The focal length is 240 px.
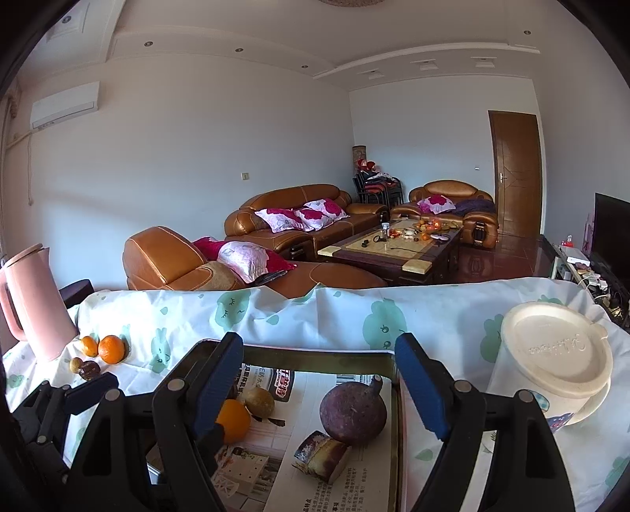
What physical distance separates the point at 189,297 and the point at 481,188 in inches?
169.07

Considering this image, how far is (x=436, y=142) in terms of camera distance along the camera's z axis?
10.963 feet

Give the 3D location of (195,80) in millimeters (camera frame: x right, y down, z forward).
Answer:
(-1419, -2217, 1884)

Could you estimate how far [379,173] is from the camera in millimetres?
3854

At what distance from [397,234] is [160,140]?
2497 mm

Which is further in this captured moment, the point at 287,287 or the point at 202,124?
the point at 202,124

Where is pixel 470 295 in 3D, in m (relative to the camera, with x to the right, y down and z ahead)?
(0.166, 0.026, 0.226)

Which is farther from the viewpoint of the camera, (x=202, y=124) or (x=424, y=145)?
(x=424, y=145)

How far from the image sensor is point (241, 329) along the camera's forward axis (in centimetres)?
24.6

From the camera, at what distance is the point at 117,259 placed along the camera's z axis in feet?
5.70

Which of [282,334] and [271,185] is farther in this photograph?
[271,185]

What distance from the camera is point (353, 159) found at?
4270 millimetres

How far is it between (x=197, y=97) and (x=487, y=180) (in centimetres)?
432.5

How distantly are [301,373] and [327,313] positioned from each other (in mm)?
67

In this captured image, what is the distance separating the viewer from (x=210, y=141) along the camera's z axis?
2272 mm

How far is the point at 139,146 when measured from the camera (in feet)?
5.50

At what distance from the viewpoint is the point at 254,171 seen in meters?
2.80

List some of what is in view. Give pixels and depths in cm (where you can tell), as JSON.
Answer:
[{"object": "lidded white mug", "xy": [555, 354]}, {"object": "pink kettle", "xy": [35, 303]}, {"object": "purple fruit", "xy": [352, 409], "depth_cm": 14.2}]
